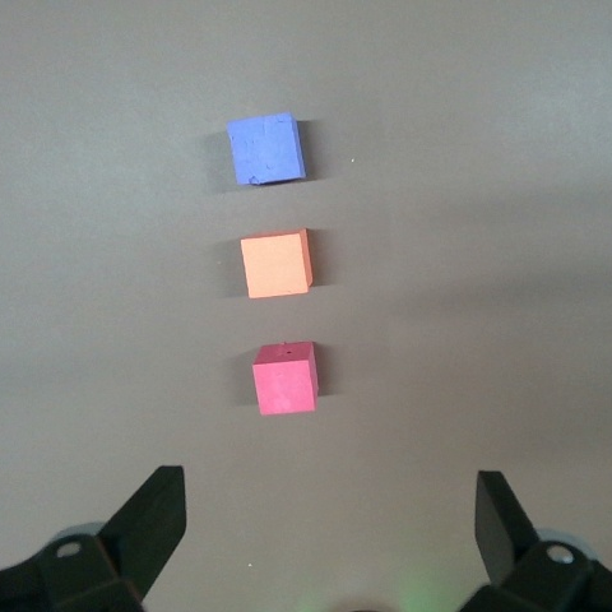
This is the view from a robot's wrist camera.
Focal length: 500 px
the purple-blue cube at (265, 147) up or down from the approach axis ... up
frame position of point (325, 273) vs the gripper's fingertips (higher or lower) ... higher
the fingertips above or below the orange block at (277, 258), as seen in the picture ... below
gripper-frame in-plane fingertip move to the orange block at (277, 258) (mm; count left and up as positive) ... [74, 86]
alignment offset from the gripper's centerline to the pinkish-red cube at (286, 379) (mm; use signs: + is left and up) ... [71, -41]
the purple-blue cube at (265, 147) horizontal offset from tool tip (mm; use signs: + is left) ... 81
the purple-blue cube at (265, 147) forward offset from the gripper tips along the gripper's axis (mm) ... 317
